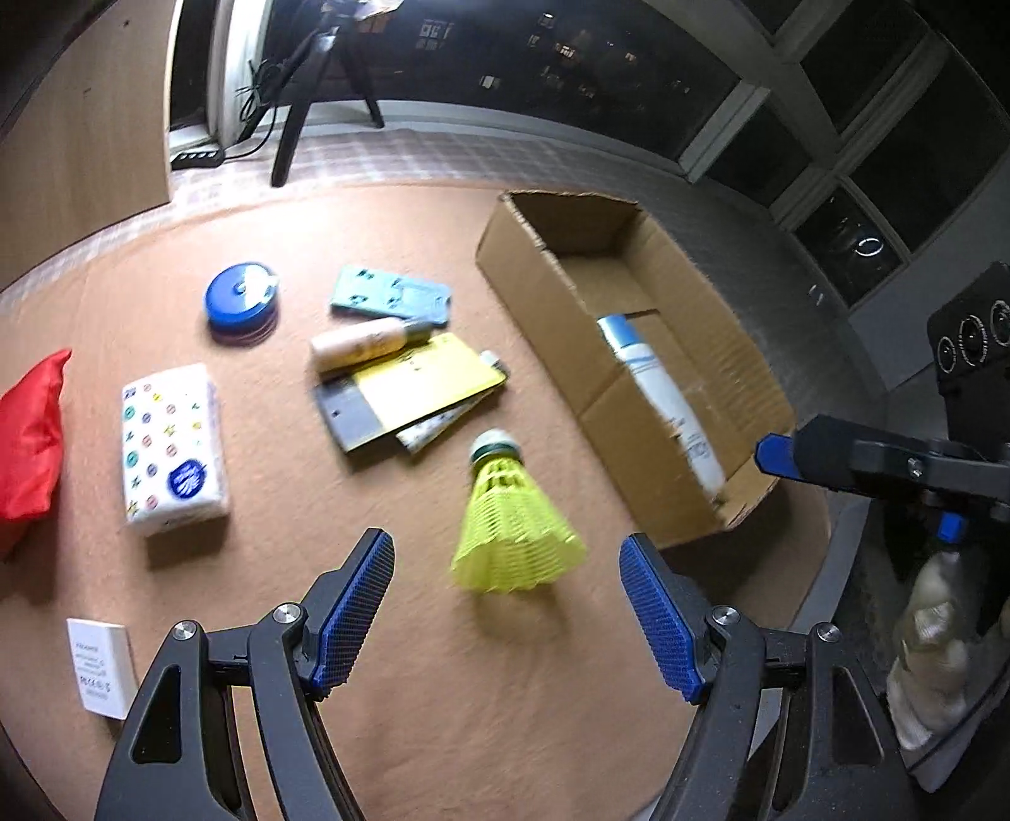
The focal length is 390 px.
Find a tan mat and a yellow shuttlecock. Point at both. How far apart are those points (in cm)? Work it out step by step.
Tan mat: at (441, 695), depth ≈ 15.2 cm
Yellow shuttlecock: at (515, 530), depth ≈ 14.5 cm
Gap across the image ≈ 9.4 cm
Depth gap = 15.2 − 14.5 = 0.7 cm
Distance = √(gap across the image² + depth gap²) = √(9.4² + 0.7²) = 9.4 cm
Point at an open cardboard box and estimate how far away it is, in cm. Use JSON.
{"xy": [556, 303], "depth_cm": 22.4}
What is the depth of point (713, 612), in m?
0.072
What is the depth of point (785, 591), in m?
0.258
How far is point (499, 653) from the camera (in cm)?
17.1
